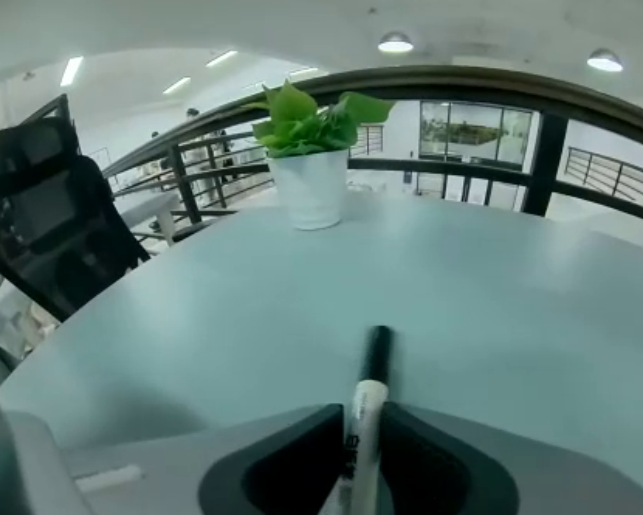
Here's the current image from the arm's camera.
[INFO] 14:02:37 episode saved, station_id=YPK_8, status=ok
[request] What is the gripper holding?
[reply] It is holding a white marker with a black end.
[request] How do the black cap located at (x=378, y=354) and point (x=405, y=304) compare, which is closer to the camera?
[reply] The black cap located at (x=378, y=354) is closest.
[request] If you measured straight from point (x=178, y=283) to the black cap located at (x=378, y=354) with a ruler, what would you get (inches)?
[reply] It's about 9.5 in.
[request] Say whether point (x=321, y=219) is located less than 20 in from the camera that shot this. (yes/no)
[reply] yes
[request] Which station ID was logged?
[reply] The logged station ID is YPK_8.
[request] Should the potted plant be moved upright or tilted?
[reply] Upright
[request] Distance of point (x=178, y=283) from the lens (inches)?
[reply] Roughly 10.2 in from the viewpoint.
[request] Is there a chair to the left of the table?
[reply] Yes, a black one.
